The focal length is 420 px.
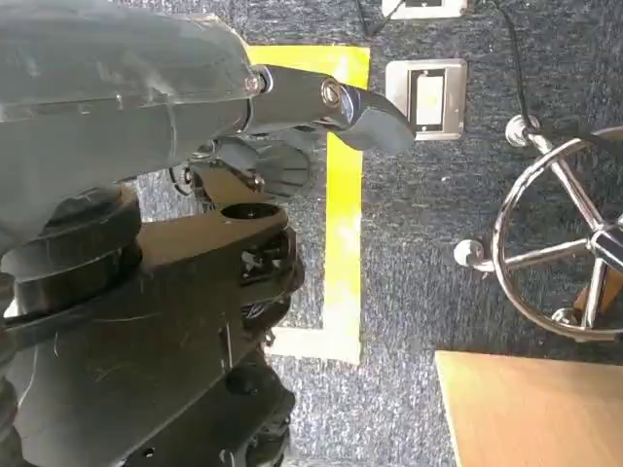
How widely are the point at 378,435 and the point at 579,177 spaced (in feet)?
1.376

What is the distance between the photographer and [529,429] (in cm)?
42.0

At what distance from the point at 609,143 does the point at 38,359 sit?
0.547 metres

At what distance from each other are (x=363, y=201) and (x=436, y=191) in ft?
0.285

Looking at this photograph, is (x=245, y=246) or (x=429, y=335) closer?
(x=245, y=246)

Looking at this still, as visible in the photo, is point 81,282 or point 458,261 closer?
point 81,282

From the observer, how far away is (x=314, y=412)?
588 mm

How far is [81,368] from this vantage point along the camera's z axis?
0.162 m

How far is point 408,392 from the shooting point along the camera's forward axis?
1.858 ft

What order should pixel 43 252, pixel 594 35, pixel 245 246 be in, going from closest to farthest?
1. pixel 43 252
2. pixel 245 246
3. pixel 594 35

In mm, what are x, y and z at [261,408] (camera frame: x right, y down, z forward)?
(-36, 127, 305)

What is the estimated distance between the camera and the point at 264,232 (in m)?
0.251

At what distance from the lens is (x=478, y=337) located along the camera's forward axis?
0.539 m

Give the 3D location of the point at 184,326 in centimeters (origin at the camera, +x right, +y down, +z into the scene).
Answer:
(-6.2, 4.5, 20.6)

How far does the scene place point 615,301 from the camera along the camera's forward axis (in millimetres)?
497

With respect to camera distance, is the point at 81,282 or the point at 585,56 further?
the point at 585,56

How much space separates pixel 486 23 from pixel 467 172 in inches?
6.27

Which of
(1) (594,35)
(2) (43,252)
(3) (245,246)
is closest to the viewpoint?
(2) (43,252)

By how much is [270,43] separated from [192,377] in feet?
1.267

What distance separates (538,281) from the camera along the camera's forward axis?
0.514m

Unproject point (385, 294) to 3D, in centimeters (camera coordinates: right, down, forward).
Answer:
(9.5, 7.8, 53.9)

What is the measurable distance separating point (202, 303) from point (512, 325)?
45.0cm

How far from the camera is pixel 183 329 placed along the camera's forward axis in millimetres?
205
